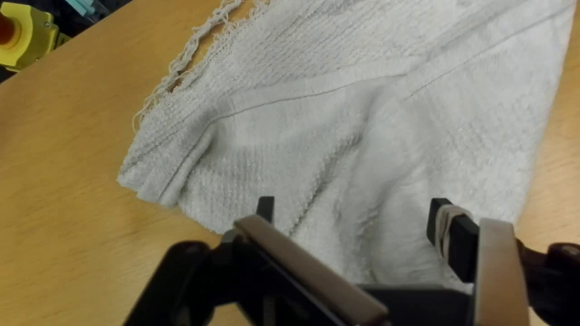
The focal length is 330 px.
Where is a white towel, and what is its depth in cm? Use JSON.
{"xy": [357, 107], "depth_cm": 22.8}
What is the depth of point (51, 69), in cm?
32.0
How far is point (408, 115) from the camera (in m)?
0.21
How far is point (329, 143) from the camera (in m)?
0.23
